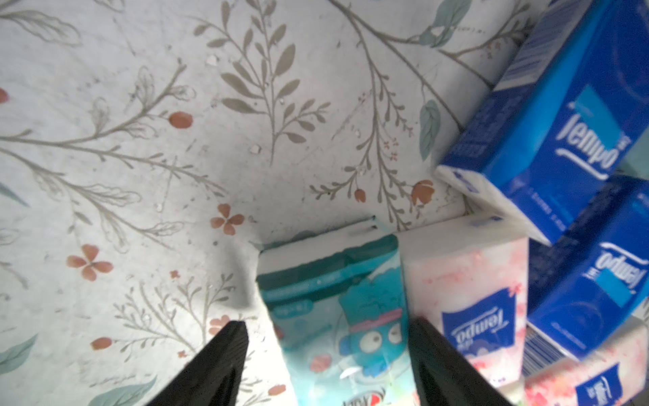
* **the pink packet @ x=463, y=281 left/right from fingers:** 2.1 inches to the right.
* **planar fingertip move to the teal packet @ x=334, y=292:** 0.1 inches to the right, 1.0 inches up.
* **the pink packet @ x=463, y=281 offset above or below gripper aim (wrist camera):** 0.9 inches up.
